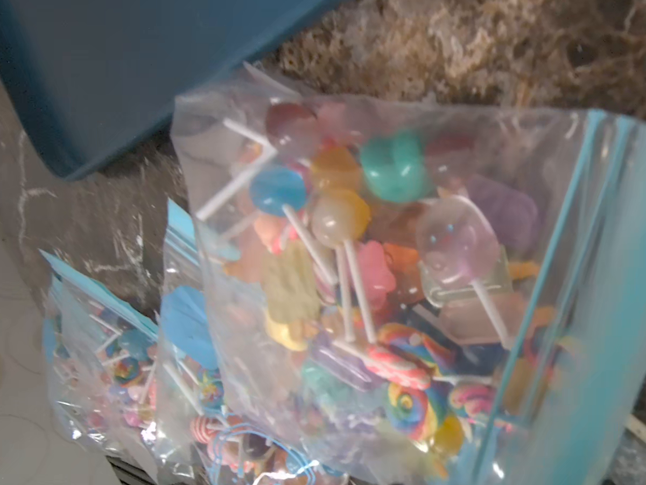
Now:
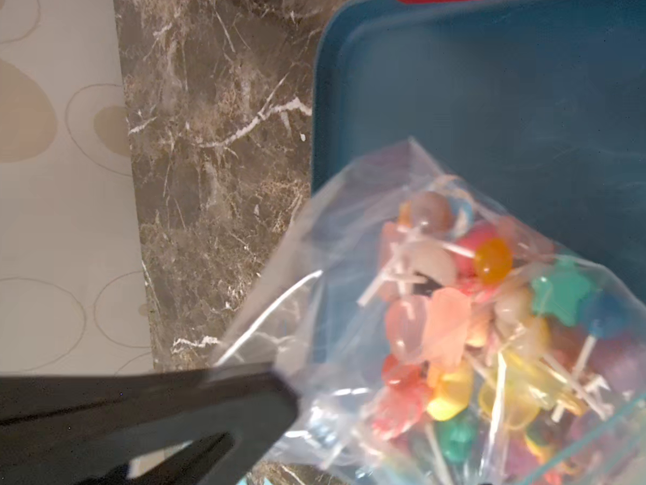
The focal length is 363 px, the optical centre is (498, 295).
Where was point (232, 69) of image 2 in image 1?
out of view
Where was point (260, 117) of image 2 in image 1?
out of view
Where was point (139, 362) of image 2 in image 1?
[30, 312]
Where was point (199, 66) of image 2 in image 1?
out of view
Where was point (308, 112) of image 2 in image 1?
out of view
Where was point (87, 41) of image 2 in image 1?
out of view
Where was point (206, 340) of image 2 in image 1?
[20, 209]
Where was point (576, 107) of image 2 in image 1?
out of view
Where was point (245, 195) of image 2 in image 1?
out of view
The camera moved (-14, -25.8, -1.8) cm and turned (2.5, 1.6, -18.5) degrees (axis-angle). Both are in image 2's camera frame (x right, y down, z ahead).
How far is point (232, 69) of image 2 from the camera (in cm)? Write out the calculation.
Same point in image 1: out of view, so can't triangulate
Depth ≈ 28.5 cm
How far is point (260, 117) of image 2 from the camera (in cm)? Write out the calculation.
Same point in image 1: out of view, so can't triangulate
Depth ≈ 27.2 cm
